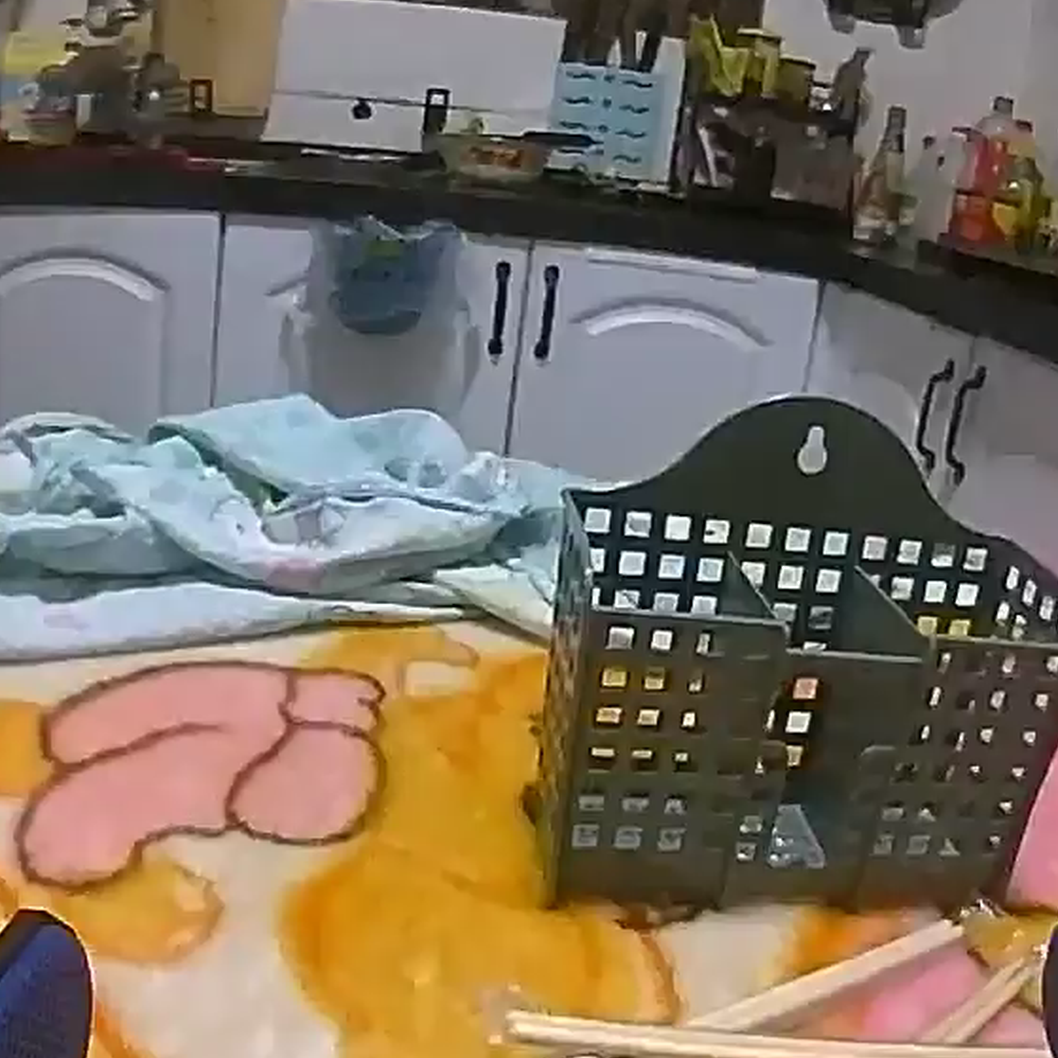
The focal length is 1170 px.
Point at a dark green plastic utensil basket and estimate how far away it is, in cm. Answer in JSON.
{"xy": [809, 693], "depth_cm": 37.0}
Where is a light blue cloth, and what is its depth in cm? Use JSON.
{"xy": [271, 513], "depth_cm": 61.9}
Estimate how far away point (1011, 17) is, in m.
1.928
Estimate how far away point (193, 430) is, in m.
0.669
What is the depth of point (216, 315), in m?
1.488
